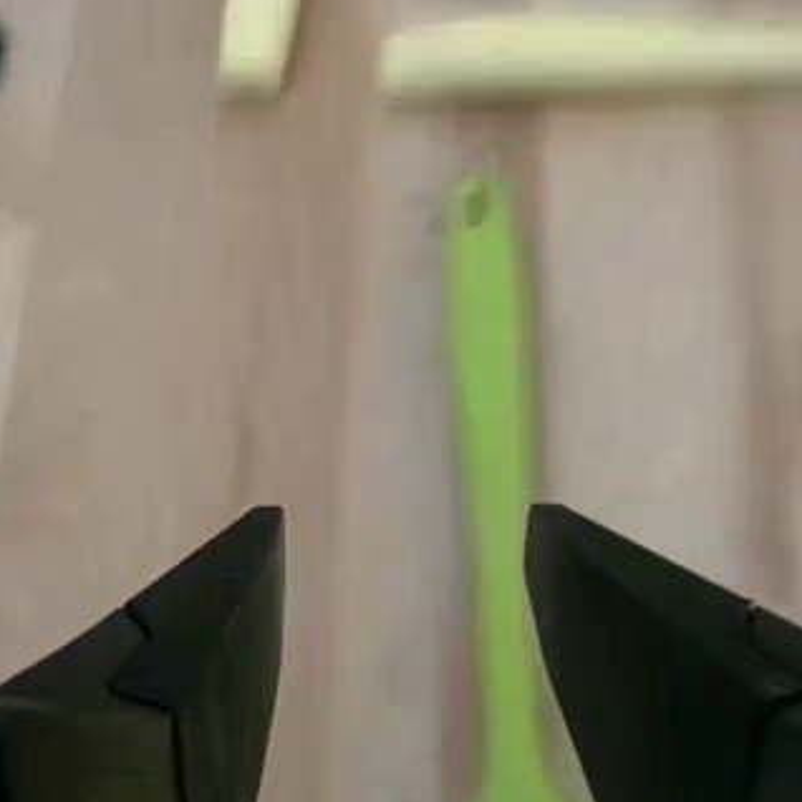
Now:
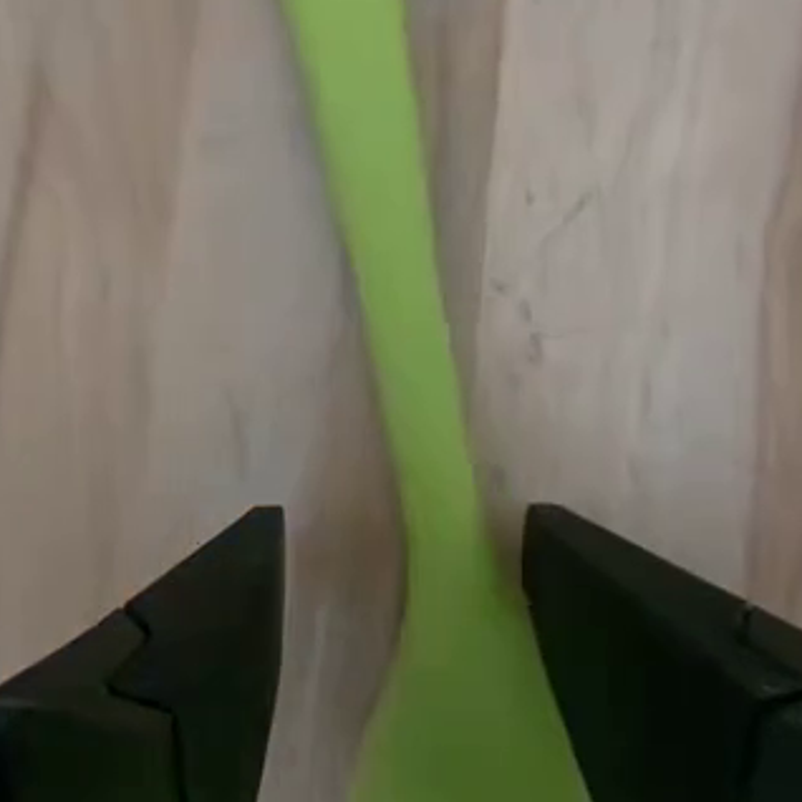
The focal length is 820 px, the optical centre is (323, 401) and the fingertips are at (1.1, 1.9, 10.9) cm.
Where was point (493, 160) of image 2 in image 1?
[556, 479]
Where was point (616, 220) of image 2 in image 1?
[643, 511]
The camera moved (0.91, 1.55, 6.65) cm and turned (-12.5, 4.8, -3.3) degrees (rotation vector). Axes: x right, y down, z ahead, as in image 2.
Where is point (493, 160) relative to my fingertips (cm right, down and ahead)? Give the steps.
Match in image 1: (556, 479)
Lens distortion: small
Corrected for the turn = (556, 479) rotated by (12.5, -4.8, 3.3) degrees = (484, 311)
Shift in y = 311 - 160 = 151 px
Pixels from centre = 311 - 401 = -90 px
Depth = (focal length × move down - pixels from centre × move ahead) / shift = (820 × 1.55 - (-90) × 6.65) / 151 = (1271 - (-598.5)) / 151 = 1869.5 / 151 = 12.4 cm
Right of the camera = (x - centre x) × depth / focal length = (493 - 323) × 12.4 / 820 = 2.6 cm
Down from the camera = (y - centre y) × depth / focal length = (160 - 401) × 12.4 / 820 = -3.6 cm
Offset = (right, down, depth) - fingertips = (2.6, -3.6, 12.4) - (1.1, 1.9, 10.9) = (1.5, -5.5, 1.5) cm
Would the fingertips close on that exact spot? no
